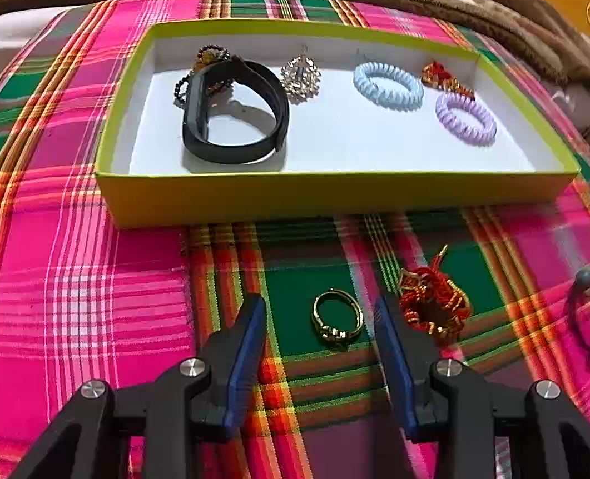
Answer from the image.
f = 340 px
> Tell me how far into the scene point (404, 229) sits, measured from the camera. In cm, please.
16.1 cm, roughly.
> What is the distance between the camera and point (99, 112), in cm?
Approximately 17.5 cm.
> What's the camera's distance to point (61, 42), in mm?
It's roughly 216 mm from the lens.
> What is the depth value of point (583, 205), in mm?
Close to 202 mm.
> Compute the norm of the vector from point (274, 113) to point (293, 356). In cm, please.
Close to 12.0 cm.
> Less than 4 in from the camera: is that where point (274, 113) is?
No.
